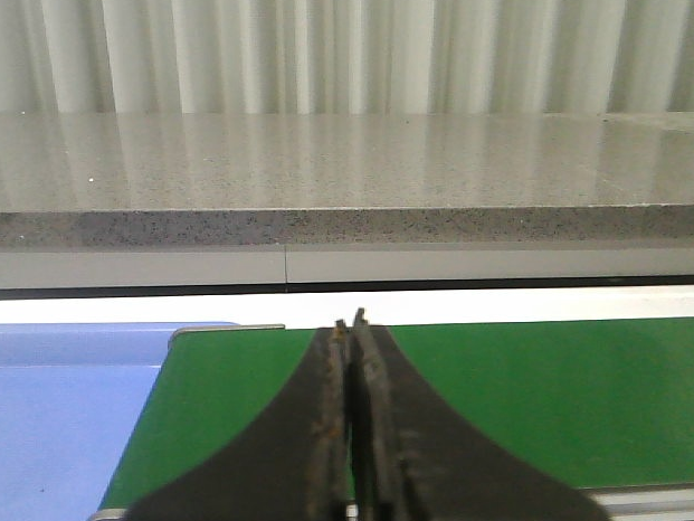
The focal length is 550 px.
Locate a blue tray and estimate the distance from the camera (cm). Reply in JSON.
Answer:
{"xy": [68, 406], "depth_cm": 37.4}

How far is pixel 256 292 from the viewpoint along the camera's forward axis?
0.565 meters

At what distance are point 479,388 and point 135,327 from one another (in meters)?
0.263

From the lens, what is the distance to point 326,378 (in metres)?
0.088

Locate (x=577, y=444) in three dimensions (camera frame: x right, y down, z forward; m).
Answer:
(0.113, 0.090, 0.276)

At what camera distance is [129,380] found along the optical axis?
40.4cm

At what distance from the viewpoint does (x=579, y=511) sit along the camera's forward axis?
5.3 centimetres

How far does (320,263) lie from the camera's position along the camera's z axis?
0.553m

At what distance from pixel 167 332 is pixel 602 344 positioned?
30.8 cm

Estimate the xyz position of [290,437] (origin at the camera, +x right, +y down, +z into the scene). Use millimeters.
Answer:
(-7, 22, 71)

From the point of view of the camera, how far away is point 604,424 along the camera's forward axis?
0.949ft

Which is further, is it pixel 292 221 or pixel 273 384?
pixel 292 221

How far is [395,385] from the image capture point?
86mm

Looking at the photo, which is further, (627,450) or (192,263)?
(192,263)

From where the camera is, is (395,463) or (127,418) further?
(127,418)

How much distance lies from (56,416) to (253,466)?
1.178 feet

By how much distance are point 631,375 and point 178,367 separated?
0.263 meters

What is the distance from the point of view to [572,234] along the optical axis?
0.554 meters
